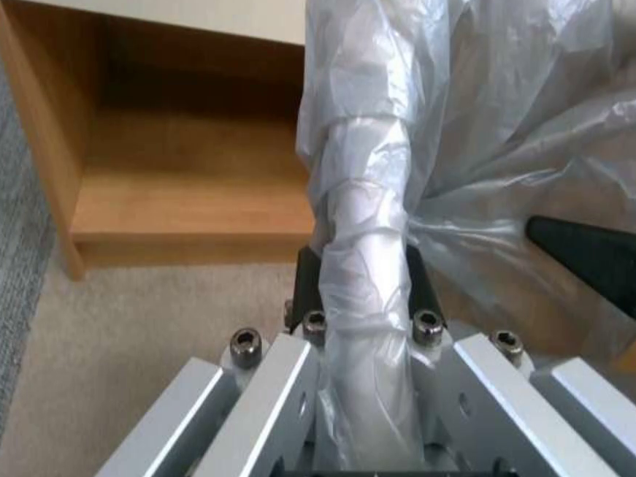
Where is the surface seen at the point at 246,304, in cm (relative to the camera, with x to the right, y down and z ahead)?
(-9.9, 6.9, 49.5)

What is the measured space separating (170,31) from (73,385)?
436 millimetres

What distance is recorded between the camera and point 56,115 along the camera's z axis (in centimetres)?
36.9

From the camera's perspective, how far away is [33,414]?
37.2 centimetres

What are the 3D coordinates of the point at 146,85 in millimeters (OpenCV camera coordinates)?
(-282, -189, 583)

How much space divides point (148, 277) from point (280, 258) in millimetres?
181

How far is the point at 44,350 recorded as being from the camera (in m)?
0.405

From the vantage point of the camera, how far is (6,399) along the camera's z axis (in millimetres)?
373

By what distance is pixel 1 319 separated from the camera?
0.412 metres

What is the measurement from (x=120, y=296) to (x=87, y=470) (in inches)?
6.13

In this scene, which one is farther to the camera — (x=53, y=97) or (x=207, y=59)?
(x=207, y=59)

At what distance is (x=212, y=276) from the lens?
503mm

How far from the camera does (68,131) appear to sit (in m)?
0.406

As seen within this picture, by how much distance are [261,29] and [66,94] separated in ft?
0.809

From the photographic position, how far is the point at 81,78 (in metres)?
0.450

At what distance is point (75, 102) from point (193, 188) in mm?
155

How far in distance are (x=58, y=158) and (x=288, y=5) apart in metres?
0.274

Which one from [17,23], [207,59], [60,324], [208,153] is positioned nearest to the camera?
[17,23]

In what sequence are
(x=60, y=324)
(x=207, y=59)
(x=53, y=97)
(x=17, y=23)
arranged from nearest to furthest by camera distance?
1. (x=17, y=23)
2. (x=53, y=97)
3. (x=60, y=324)
4. (x=207, y=59)

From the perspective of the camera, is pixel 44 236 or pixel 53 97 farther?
pixel 44 236

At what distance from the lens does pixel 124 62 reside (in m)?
0.600

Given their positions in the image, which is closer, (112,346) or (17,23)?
(17,23)

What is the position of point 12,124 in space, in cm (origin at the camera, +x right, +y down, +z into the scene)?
(-48.4, -13.5, 56.0)
